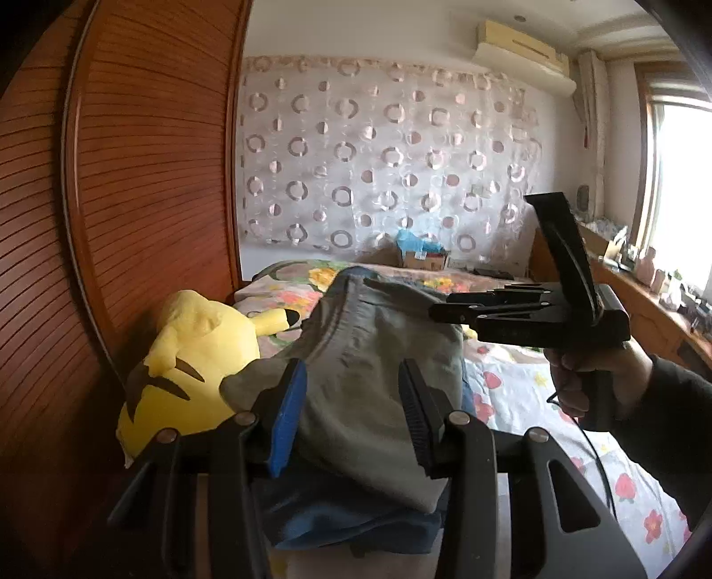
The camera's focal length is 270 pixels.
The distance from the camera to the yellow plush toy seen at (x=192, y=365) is 39.6 centimetres.
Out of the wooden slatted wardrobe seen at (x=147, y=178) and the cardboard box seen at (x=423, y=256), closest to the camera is the wooden slatted wardrobe.
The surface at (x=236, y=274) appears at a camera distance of 109.8 centimetres.
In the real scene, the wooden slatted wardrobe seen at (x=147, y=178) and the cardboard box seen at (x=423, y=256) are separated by 164.5 centimetres, point to point.
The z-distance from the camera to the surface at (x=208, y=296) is 87.4 centimetres.
